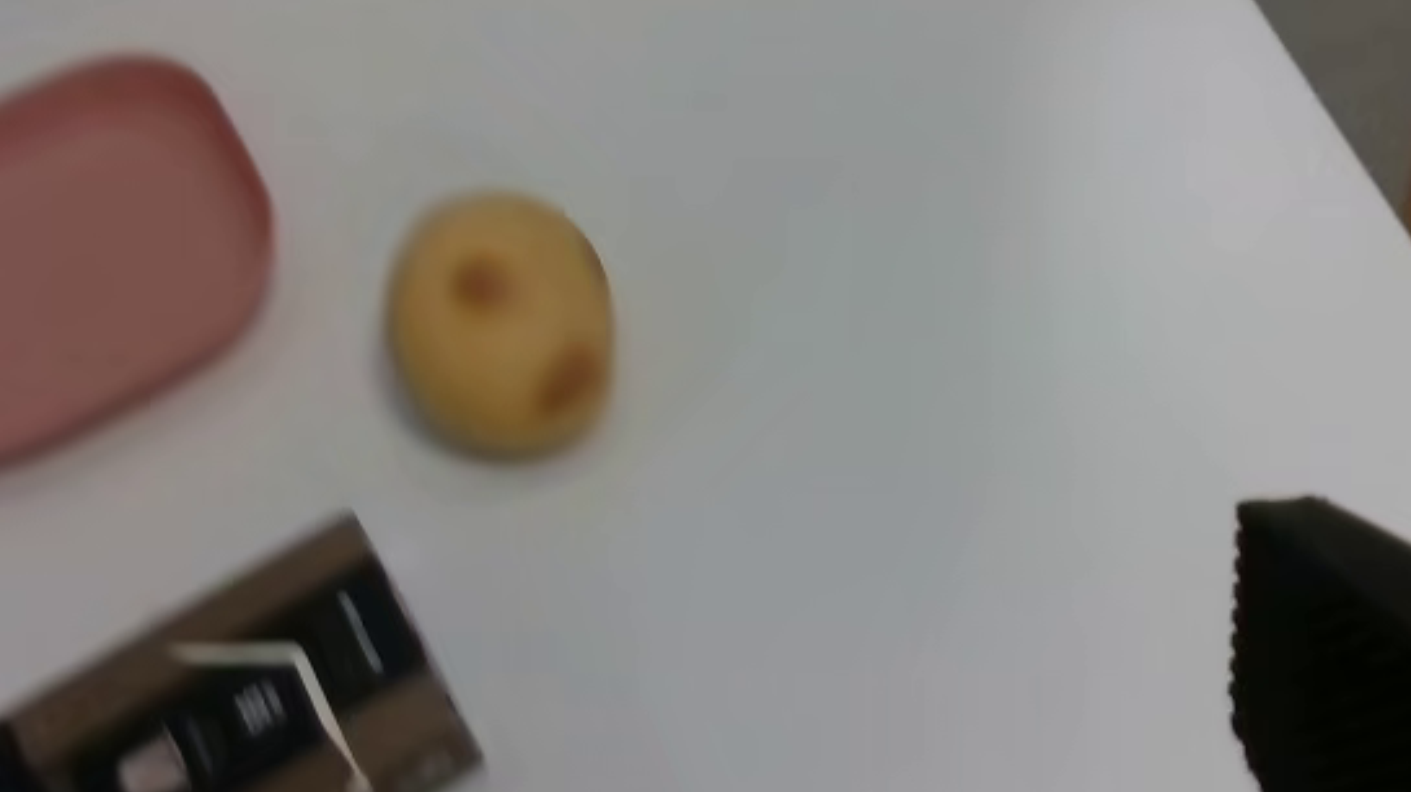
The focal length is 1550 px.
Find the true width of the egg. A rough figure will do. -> 6 cm.
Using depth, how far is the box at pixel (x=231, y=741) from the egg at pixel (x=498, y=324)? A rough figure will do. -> 11 cm.
